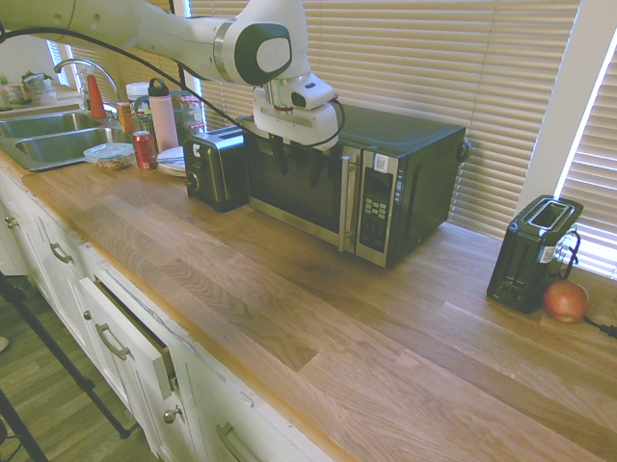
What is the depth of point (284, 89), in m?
0.64
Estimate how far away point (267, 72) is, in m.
0.56
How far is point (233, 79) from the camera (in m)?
0.58
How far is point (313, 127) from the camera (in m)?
0.67
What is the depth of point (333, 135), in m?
0.67
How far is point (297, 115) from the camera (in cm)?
68.7
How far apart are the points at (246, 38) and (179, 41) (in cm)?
11.8
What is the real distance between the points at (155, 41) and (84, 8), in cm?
18.9
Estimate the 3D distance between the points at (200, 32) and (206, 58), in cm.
4.0
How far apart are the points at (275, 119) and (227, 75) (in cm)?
16.9
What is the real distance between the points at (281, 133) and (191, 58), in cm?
21.1
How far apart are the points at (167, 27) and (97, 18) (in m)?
0.19
